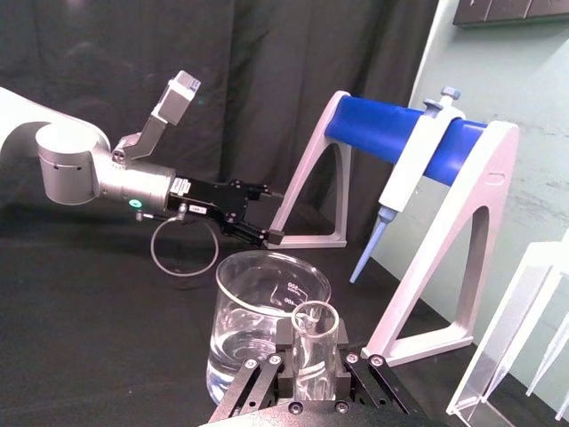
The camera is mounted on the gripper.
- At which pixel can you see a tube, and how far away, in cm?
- (316, 351), 12.8 cm
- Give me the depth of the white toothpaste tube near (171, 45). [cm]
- Not in frame.
